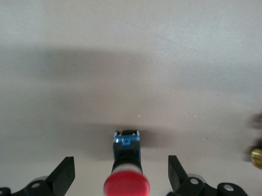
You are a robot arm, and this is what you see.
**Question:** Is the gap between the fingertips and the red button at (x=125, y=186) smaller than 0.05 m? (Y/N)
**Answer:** Y.

